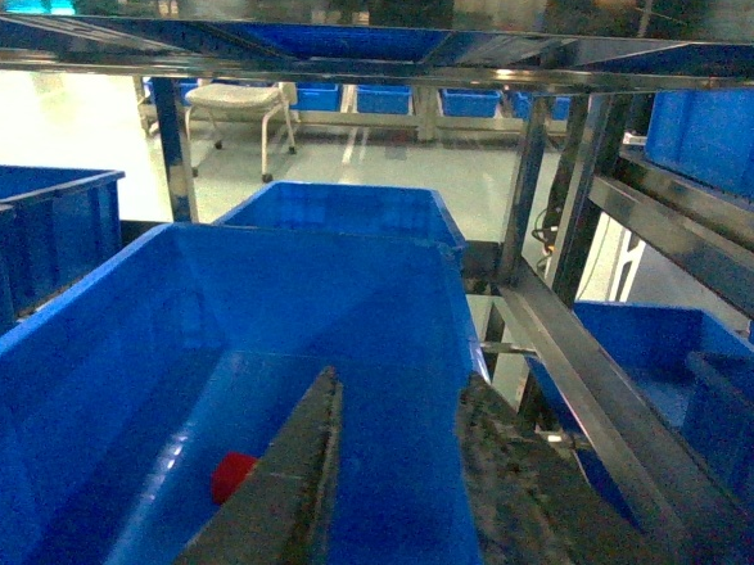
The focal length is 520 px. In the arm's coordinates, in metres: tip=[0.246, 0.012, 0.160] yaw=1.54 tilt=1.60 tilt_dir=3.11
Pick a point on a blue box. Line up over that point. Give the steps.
Blue box: pixel (102, 465)
Going straight down, the gripper lands: below the picture
Offset right in the picture ~ -0.229 m
Offset up in the picture ~ 0.236 m
Picture right, in the arm's axes = (cos(yaw), sin(yaw)) = (cos(1.54), sin(1.54)) = (0.031, 1.000)
Picture up, in the arm's axes = (-sin(yaw), cos(yaw)) = (-1.000, 0.031)
Move = offset right * picture right + offset up * picture up = -0.229 * (0.031, 1.000) + 0.236 * (-1.000, 0.031) = (-0.243, -0.222) m
New position = tip + move = (0.246, 0.012) + (-0.243, -0.222) = (0.003, -0.210) m
Length of the move = sqrt((-0.243)**2 + (-0.222)**2) = 0.329 m
Lined up already (within 0.02 m)? 0.329 >= 0.02, so no
